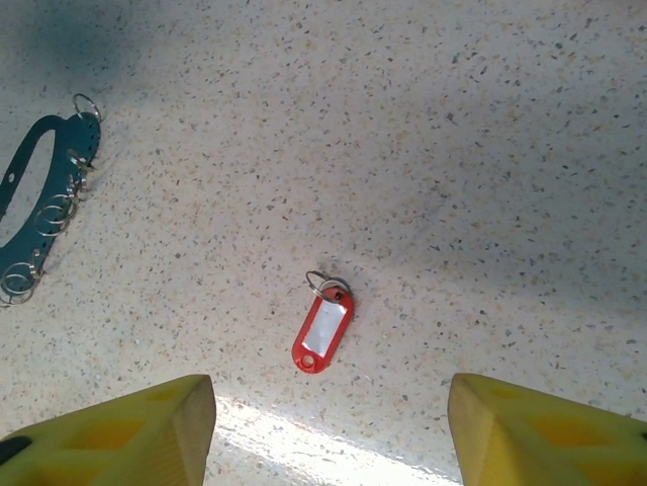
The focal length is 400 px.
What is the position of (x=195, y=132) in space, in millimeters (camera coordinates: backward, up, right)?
(-259, 75, -85)

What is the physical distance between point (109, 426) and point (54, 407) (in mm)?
265

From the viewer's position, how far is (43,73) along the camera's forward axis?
318 millimetres

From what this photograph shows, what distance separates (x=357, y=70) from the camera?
0.737ft

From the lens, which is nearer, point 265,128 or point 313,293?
point 313,293

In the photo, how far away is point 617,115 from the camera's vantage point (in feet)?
0.59

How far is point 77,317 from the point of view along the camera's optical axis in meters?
0.28

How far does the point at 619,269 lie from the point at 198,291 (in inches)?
8.68

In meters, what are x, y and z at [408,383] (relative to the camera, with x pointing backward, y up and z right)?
(-0.197, -0.068, 0.042)

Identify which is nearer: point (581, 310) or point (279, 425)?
point (581, 310)

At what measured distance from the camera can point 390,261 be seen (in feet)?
0.68

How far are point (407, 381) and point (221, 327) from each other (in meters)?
0.11

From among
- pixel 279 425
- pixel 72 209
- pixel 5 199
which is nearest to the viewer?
pixel 279 425

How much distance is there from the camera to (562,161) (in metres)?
0.18

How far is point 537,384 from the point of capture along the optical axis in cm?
17.8

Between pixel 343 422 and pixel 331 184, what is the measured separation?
0.13 m

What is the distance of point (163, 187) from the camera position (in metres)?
0.26

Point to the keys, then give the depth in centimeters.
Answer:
[324, 330], 21.2 centimeters
